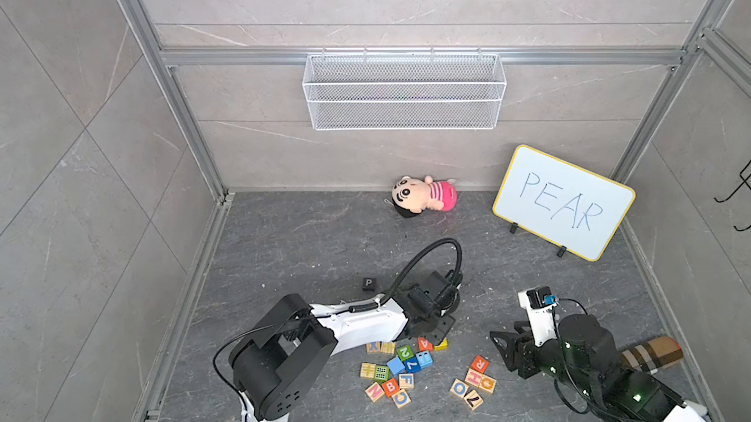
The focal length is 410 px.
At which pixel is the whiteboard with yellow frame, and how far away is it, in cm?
(580, 210), 102.5 cm
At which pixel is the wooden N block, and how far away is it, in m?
(376, 391), 0.849 m
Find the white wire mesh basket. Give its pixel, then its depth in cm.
(458, 97), 95.5 cm
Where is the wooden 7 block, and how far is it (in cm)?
(473, 399), 83.7 cm
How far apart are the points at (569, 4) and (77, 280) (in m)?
1.094
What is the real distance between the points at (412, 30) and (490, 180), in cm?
50.3
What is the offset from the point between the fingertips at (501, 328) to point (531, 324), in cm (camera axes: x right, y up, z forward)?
2.5, 3.0, -9.5
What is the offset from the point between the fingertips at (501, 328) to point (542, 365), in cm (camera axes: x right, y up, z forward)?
3.9, -3.2, -10.9
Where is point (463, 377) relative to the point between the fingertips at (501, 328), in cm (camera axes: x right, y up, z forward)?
-5.7, -12.6, 9.5
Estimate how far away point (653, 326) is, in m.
0.959
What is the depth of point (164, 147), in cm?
101.2
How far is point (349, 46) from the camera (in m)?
0.923
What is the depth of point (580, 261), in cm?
107.3
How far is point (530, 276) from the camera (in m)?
1.049
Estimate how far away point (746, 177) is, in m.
0.793
